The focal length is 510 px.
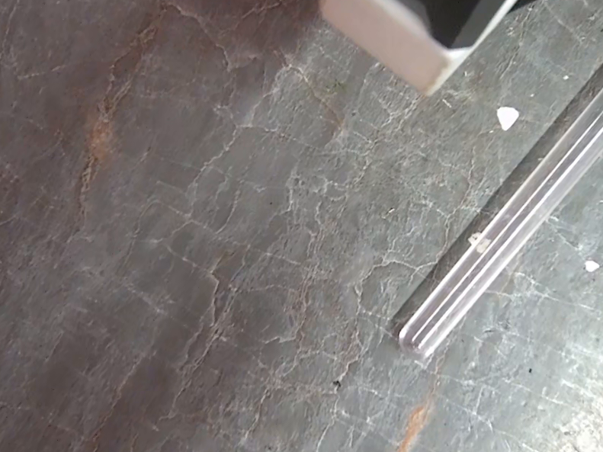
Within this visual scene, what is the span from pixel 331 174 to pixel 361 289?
45mm

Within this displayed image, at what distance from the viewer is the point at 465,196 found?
20.0 centimetres

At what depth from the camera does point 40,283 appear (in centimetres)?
22.6

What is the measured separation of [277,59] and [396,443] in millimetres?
152

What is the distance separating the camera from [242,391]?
0.686ft

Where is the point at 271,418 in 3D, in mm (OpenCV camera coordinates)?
(-10, 70, 206)

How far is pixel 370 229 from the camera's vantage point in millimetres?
205

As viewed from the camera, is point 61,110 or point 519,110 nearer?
point 519,110

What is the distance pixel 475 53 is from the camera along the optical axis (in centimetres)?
20.3

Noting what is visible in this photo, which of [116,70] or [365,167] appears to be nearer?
[365,167]

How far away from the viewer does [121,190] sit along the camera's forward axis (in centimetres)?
22.3

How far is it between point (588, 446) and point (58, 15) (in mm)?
273

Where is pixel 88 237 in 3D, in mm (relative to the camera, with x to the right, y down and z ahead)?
(-87, 4, 224)

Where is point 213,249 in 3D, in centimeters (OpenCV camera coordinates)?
(-3.4, 0.9, 21.5)

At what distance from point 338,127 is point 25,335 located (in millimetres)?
152

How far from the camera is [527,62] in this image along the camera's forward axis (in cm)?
20.0

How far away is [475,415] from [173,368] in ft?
0.39

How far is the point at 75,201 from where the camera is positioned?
22.6 centimetres

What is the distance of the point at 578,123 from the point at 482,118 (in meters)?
0.04

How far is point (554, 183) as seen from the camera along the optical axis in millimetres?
195
